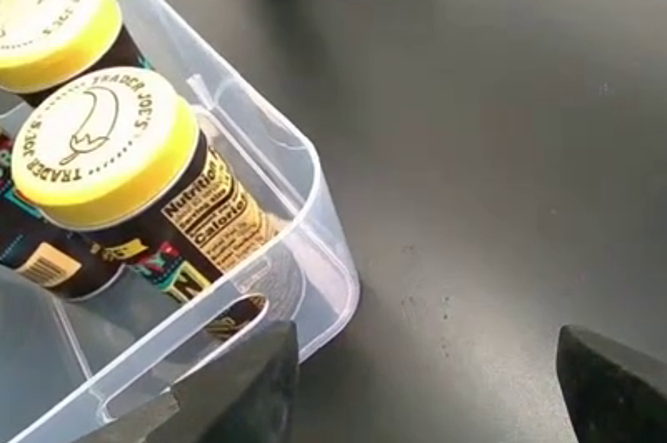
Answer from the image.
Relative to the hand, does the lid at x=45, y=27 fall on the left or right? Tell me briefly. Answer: Pretty sure it's left.
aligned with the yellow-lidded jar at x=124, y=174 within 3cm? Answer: no
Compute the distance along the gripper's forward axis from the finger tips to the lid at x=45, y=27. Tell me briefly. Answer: Approximately 9.6cm.
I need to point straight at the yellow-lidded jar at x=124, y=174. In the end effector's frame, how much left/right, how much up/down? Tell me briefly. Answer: You'd move 7.7cm left and 2.6cm up.
